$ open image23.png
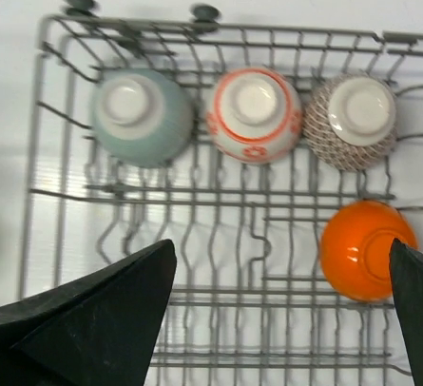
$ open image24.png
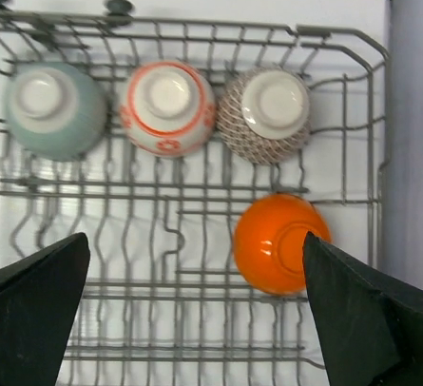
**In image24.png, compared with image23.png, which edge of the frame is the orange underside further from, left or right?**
Right.

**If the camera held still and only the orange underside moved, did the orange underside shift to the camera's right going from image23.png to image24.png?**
No.

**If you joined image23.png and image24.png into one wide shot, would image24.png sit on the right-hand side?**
Yes.

